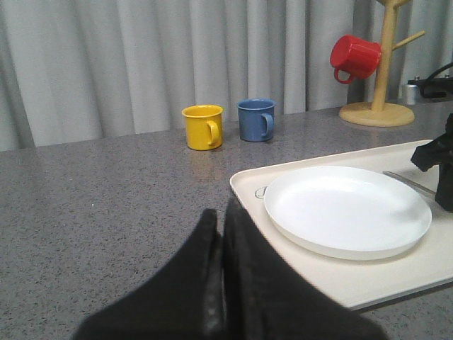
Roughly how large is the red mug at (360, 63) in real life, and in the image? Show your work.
Real size ≈ 9.2 cm
Endpoints: (331, 54), (376, 68)
Size in pixels = √((376 - 331)² + (68 - 54)²) = 47 px
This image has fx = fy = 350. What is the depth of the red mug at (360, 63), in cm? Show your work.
Depth = focal length · real size / size in pixels = 350 · 9.2 / 47 = 68.5 cm
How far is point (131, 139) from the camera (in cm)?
71.8
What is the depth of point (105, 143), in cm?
70.8
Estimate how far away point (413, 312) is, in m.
0.285
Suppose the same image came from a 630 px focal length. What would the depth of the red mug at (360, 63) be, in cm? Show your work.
Depth = focal length · real size / size in pixels = 630 · 9.2 / 47 = 123.3 cm
